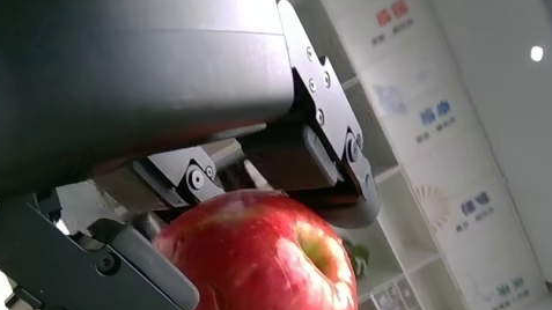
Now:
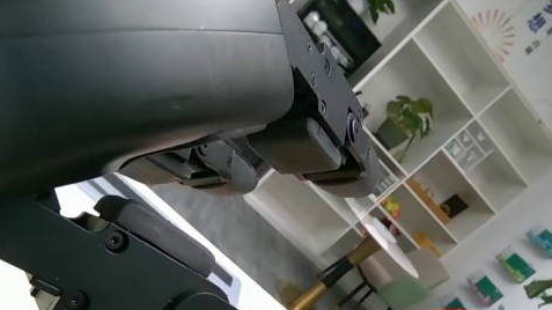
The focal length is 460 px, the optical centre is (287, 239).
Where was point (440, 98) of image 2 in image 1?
[377, 249]
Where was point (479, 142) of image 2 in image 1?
[405, 298]
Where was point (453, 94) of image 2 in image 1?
[389, 248]
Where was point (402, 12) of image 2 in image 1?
hidden
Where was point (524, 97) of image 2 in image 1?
[450, 268]
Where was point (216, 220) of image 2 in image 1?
out of view
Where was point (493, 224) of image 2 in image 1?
out of view
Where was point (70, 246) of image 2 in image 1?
on the gripper
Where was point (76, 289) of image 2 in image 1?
on the gripper
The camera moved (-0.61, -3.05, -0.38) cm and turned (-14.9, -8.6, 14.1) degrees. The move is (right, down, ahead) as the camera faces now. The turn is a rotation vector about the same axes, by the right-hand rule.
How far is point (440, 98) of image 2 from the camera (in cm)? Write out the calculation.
Same point in image 1: (377, 249)
Lens distortion: small
Corrected for the turn = (377, 249) rotated by (14.9, 8.6, -14.1) degrees = (440, 93)
Disparity in y = 93 - 98 = -5 px, too small to triangulate
Depth by eye ≈ 375.7 cm
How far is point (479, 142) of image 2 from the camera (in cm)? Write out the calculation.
Same point in image 1: (405, 298)
Lens distortion: small
Corrected for the turn = (405, 298) rotated by (14.9, 8.6, -14.1) degrees = (480, 137)
Disparity in y = 137 - 142 = -5 px, too small to triangulate
Depth by eye ≈ 375.1 cm
